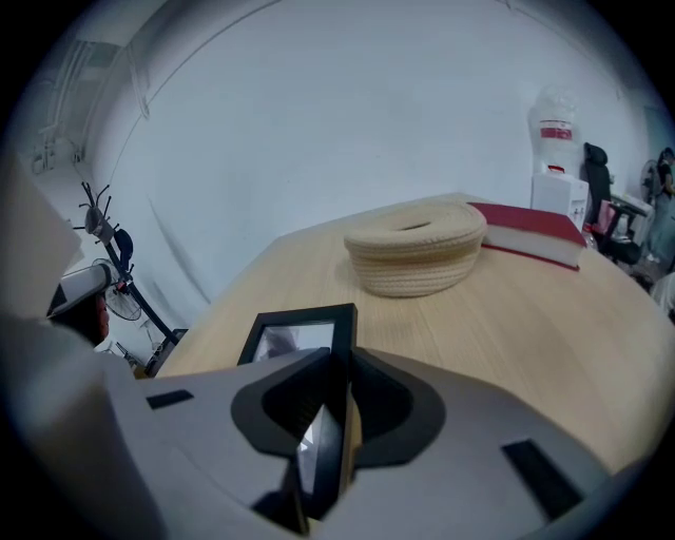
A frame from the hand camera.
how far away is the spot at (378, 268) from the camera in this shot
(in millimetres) 218 millimetres.
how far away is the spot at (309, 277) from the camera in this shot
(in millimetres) 363 millimetres.
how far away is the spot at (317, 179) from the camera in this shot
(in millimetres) 707 millimetres.
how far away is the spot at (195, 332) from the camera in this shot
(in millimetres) 307 millimetres.
